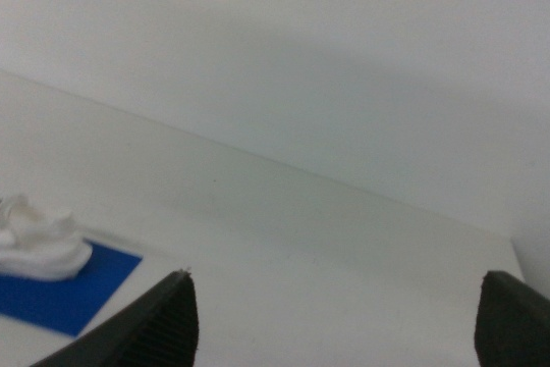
jaw tips to the shoe located at (39, 250) forward along the tool axis (cm): 20.8
the shoe located at (39, 250) lateral side vs the fingertips: left
